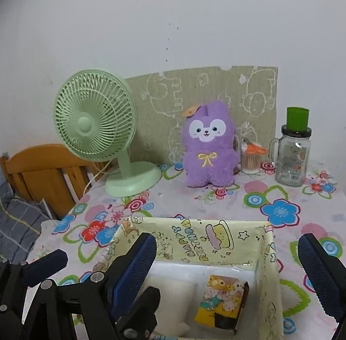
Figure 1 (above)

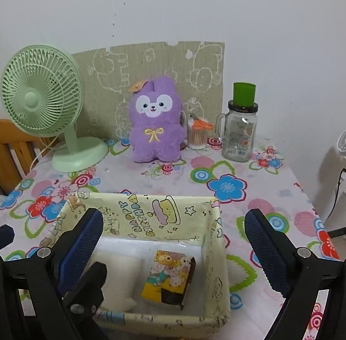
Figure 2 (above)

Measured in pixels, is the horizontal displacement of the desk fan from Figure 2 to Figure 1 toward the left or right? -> right
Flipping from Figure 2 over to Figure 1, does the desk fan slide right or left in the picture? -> right
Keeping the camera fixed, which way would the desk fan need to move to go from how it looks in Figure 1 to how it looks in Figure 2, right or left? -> left
